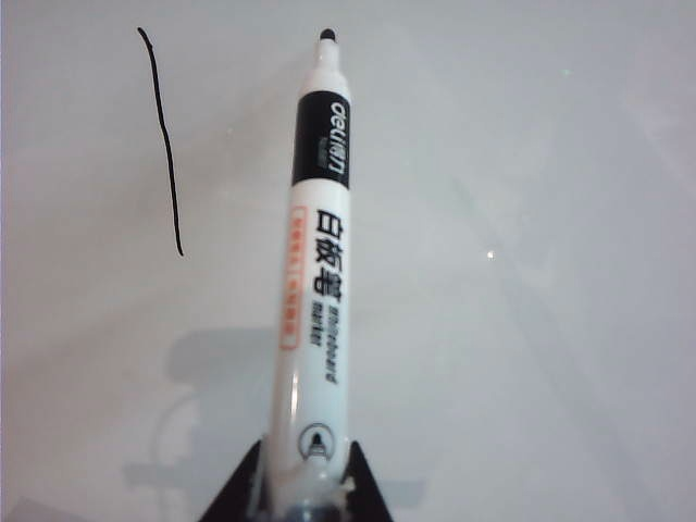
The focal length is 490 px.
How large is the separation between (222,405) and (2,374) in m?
0.17

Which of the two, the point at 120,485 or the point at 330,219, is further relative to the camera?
the point at 120,485

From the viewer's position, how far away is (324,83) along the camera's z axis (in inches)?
5.21

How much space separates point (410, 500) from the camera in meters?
0.30

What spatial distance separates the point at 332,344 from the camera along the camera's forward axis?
0.10 meters

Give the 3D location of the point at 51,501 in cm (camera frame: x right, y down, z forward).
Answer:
(-25.9, 20.8, 42.3)

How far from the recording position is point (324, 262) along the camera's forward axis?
109 mm

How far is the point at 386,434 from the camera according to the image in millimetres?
280

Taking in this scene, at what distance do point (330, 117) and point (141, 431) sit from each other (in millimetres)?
295

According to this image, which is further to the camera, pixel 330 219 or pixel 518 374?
pixel 518 374

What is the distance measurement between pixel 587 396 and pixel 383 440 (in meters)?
0.11

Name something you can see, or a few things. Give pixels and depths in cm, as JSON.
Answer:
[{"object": "slim white marker pen", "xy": [315, 271], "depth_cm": 10.7}]

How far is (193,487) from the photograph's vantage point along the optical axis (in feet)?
1.17

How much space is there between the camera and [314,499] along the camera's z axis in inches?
3.33

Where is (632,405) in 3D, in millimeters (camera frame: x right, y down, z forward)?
(139, 73, 248)

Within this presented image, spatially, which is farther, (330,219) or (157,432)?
(157,432)

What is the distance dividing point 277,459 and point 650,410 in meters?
0.23

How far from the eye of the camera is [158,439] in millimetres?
338
